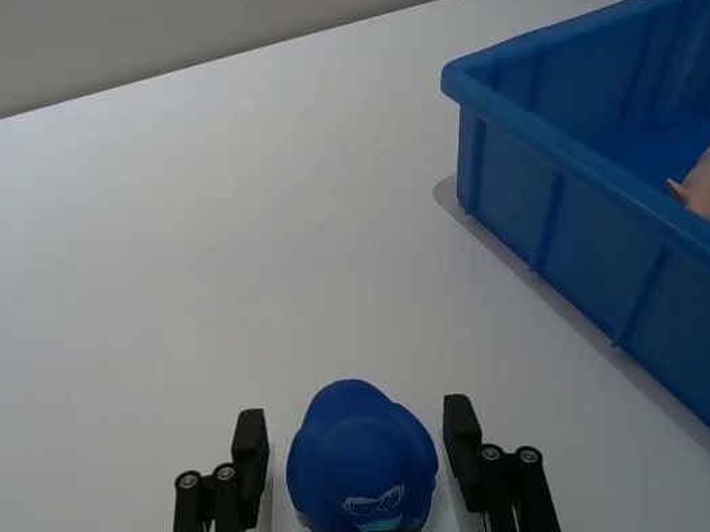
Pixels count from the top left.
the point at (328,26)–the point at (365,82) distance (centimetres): 11.9
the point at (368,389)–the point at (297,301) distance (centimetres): 7.1
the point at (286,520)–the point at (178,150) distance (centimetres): 22.7
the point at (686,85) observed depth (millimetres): 298
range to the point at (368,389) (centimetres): 17.4
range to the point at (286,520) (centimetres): 17.0
